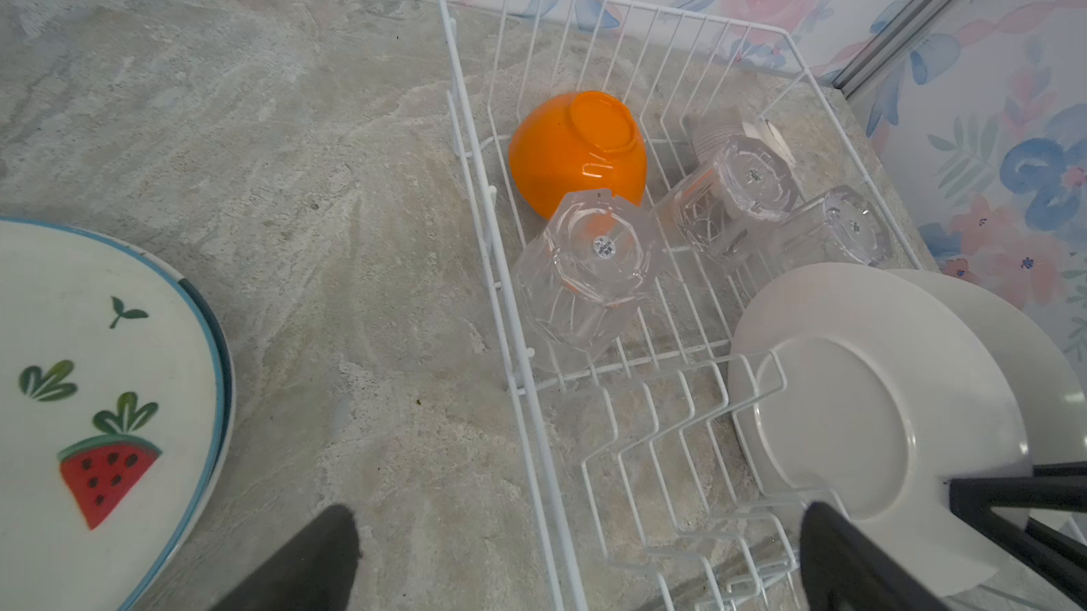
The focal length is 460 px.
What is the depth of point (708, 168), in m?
0.323
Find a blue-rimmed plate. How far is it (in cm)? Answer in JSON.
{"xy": [83, 364], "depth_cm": 21.4}
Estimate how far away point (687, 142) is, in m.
0.497
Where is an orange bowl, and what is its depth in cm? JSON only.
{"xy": [578, 143], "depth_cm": 32.8}
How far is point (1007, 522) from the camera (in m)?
0.205
